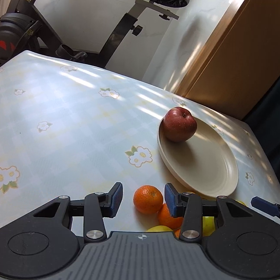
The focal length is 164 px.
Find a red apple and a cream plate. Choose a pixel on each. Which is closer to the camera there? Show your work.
Red apple: pixel (180, 125), depth ≈ 26.4 cm
Cream plate: pixel (211, 170), depth ≈ 30.4 cm
Depths: 26.4 < 30.4
Closer to the camera: red apple
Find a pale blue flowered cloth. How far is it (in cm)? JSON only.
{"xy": [58, 130], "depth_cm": 22.7}
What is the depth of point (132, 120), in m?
0.308
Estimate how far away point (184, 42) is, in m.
0.576
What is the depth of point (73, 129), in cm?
24.0
